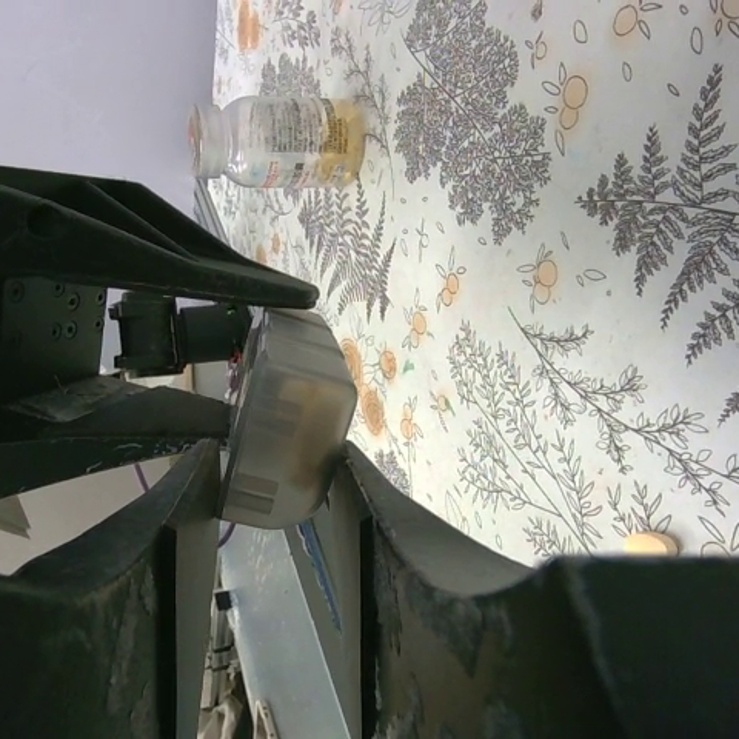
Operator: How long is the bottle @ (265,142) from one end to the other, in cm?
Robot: 9.9
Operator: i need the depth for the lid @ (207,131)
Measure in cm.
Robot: 32.3
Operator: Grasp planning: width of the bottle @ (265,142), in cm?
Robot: 4.8
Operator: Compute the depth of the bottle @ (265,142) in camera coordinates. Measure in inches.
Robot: 13.0
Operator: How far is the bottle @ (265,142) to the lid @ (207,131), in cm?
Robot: 3.2
